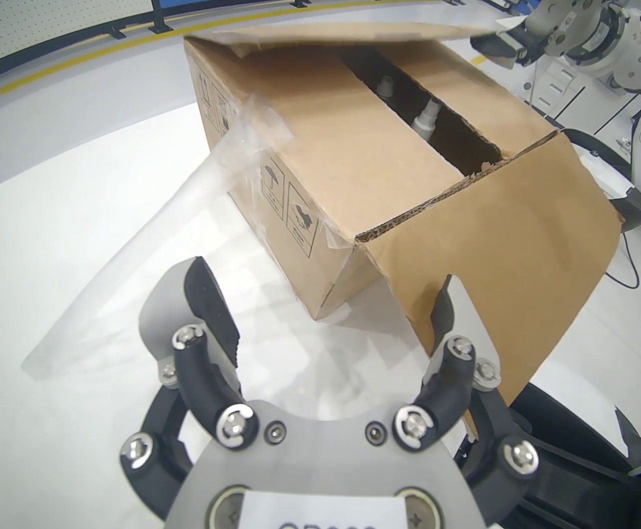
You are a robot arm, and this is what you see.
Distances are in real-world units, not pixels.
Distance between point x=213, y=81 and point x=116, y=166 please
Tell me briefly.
About 9.4 inches, straight-line.
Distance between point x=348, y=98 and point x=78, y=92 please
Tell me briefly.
About 76.0 inches, straight-line.
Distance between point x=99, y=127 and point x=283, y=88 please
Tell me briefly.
About 62.0 inches, straight-line.
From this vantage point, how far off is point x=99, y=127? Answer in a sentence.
The depth is 44.2 inches.
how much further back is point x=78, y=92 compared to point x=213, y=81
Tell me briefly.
40.2 inches behind.
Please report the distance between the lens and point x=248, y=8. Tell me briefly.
Close to 77.6 inches.
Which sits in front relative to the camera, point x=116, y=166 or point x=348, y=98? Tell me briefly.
point x=348, y=98
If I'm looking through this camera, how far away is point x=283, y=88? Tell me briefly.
6.7 inches.
